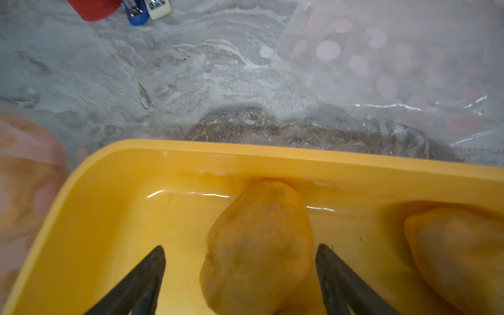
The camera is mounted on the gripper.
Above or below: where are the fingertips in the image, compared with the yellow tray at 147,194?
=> Below.
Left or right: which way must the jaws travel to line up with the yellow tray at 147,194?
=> Left.
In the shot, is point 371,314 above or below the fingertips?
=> Below.
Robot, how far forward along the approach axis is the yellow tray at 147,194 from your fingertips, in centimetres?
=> 9.2 centimetres.
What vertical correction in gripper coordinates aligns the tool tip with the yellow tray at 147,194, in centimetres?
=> Down: 3.4 centimetres.
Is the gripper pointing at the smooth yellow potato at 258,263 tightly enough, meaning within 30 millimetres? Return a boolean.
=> True
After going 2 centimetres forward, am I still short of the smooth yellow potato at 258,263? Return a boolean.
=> False
